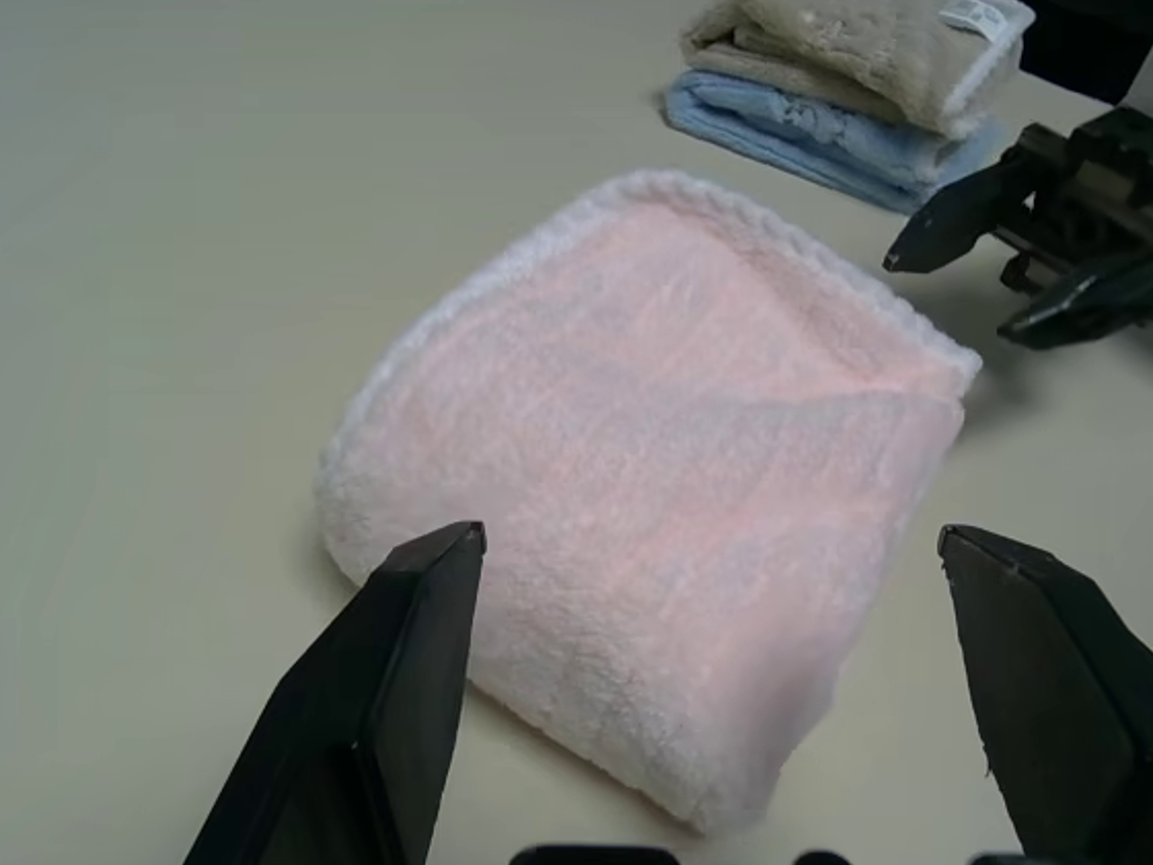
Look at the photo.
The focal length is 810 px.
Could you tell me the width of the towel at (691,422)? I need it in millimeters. 132 mm
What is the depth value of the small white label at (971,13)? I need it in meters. 0.414 m
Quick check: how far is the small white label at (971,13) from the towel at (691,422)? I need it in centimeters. 34.1 cm
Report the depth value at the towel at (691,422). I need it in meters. 0.211 m
